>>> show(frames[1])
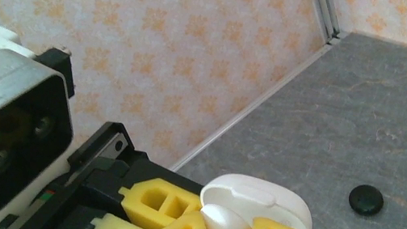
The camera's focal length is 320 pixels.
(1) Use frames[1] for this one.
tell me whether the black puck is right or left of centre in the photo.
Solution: Right
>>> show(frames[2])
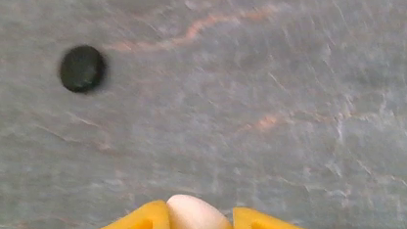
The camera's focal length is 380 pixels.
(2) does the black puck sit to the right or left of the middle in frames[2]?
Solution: Left
